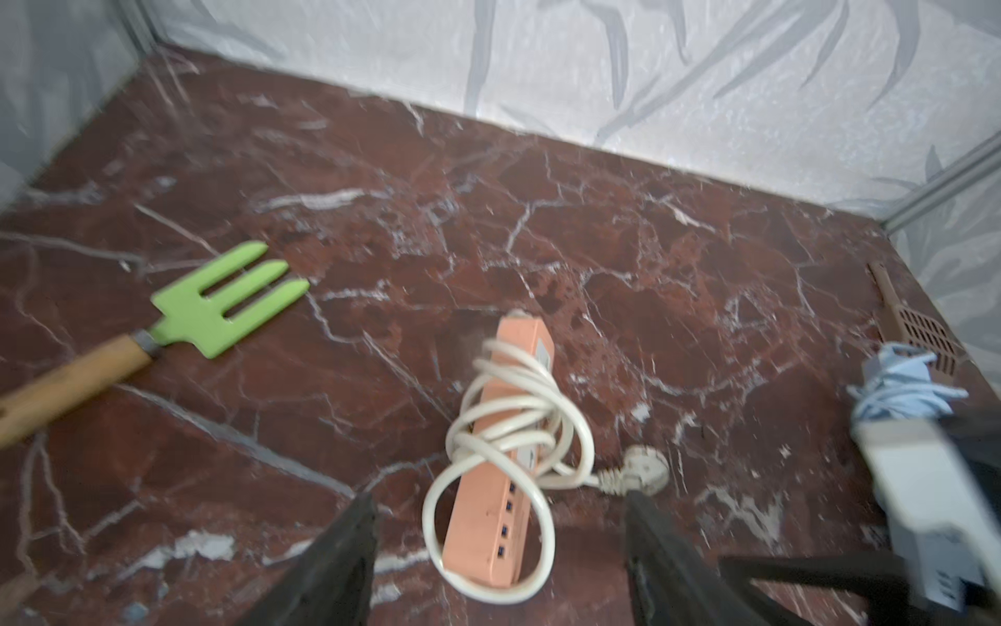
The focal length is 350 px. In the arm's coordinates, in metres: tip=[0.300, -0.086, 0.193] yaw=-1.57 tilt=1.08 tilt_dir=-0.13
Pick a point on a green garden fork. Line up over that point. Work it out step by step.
Green garden fork: pixel (193, 320)
Going straight down, the gripper lands at: (443, 539)
Error right in the image ~ -0.198 m
Error up in the image ~ 0.132 m
Image right, in the arm's axes = (cos(yaw), sin(yaw)) = (cos(-1.57), sin(-1.57)) = (0.001, -1.000)
Image up, in the arm's axes = (-sin(yaw), cos(yaw)) = (1.000, 0.001)
Move = error right * image right + error up * image up = -0.198 * (0.001, -1.000) + 0.132 * (1.000, 0.001) = (0.132, 0.198) m
Goal = tip + move = (0.300, -0.086) + (0.132, 0.198) = (0.432, 0.112) m
Distance to move = sqrt(0.132**2 + 0.198**2) = 0.238 m
Already lined up (within 0.02 m)? 0.238 >= 0.02, so no
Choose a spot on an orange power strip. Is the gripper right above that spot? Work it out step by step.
Orange power strip: pixel (485, 538)
Going straight down, the gripper lands at: (443, 539)
Error right in the image ~ 0.023 m
Error up in the image ~ 0.000 m
Image right, in the arm's axes = (cos(yaw), sin(yaw)) = (cos(-1.57), sin(-1.57)) = (0.001, -1.000)
Image up, in the arm's axes = (-sin(yaw), cos(yaw)) = (1.000, 0.001)
Move = error right * image right + error up * image up = 0.023 * (0.001, -1.000) + 0.000 * (1.000, 0.001) = (0.000, -0.023) m
Goal = tip + move = (0.300, -0.086) + (0.000, -0.023) = (0.300, -0.109) m
Distance to move = sqrt(0.000**2 + (-0.023)**2) = 0.023 m
Lined up (within 0.02 m)? 0.023 >= 0.02, so no
